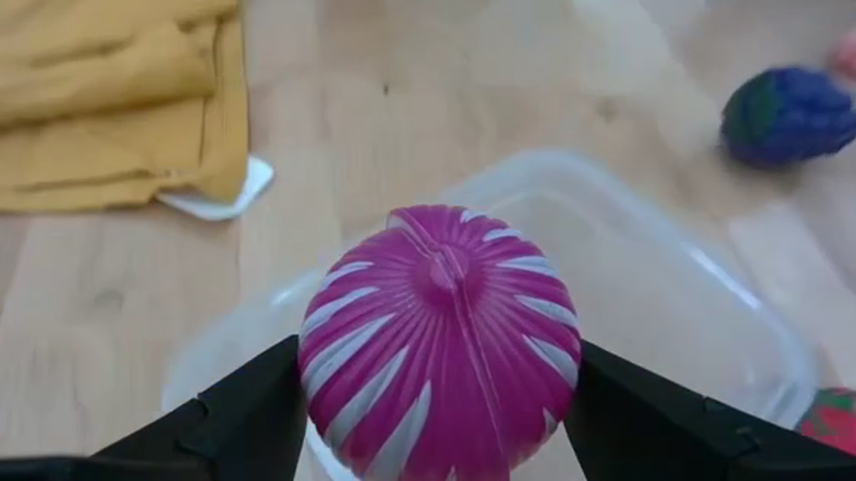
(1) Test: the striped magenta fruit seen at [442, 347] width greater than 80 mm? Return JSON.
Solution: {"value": false}
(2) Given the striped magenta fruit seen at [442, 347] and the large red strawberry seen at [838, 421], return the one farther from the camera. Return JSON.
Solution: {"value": "large red strawberry"}
